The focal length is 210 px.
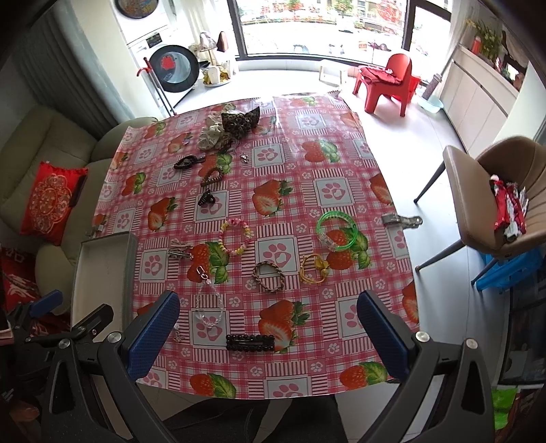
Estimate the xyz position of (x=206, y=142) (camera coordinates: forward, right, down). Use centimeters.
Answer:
(49.7, -15.9, -23.4)

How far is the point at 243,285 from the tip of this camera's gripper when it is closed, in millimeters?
234

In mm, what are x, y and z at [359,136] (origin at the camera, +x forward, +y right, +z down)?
(468, 240, -251)

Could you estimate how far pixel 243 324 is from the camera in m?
0.324

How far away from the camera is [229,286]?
13.93 inches

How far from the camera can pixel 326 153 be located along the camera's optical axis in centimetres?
45.6

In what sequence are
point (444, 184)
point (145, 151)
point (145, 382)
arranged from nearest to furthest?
point (145, 382), point (145, 151), point (444, 184)

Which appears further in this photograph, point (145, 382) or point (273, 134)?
point (273, 134)

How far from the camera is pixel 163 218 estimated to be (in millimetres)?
432

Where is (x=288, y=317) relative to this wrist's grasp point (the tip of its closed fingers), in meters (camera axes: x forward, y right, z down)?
(0.190, 0.033, 0.101)

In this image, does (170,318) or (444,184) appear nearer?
(170,318)

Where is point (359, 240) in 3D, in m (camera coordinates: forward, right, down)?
(0.360, 0.168, 0.015)

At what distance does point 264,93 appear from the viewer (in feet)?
5.240

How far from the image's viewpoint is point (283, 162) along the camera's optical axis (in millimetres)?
454

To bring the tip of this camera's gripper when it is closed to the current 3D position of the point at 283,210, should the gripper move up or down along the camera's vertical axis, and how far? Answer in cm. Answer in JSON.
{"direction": "up", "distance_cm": 7.9}

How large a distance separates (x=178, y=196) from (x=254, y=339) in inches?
13.71

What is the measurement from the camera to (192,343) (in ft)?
1.041

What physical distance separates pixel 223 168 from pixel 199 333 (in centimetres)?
35.9

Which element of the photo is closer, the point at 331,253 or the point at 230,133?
the point at 331,253

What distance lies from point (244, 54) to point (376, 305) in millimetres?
2688

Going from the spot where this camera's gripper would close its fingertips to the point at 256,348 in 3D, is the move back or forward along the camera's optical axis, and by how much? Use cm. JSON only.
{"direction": "forward", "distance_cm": 17.0}

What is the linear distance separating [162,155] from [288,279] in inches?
19.36

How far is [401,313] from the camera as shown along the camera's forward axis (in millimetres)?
293

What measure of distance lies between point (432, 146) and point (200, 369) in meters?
1.865

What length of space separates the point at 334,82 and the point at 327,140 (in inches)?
66.50

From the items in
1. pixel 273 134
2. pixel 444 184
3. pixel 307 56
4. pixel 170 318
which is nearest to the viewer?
pixel 170 318

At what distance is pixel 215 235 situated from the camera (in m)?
0.399
